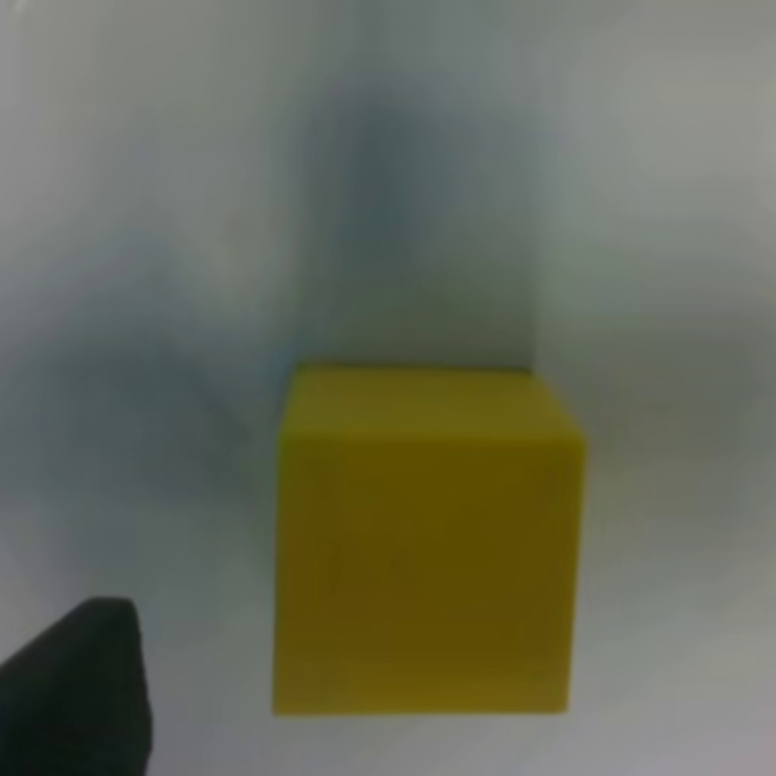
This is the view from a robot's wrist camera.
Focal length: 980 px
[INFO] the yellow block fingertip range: 0.019 m.
